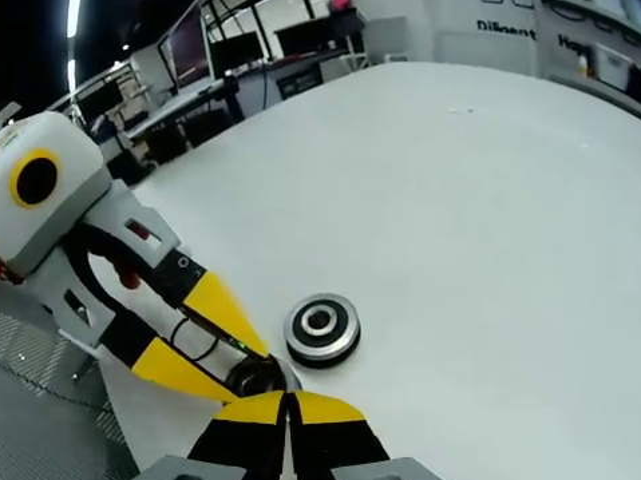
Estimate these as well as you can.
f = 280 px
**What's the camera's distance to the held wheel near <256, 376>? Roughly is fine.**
13 cm

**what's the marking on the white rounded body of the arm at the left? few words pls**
black circle with a yellow ring

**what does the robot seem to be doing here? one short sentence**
Two grippers seem to be handling a round metal-and-black part at the table's edge, with a similar one lying beside it.

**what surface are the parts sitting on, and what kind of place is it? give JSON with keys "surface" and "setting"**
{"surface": "white tabletop", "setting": "indoor lab or office"}

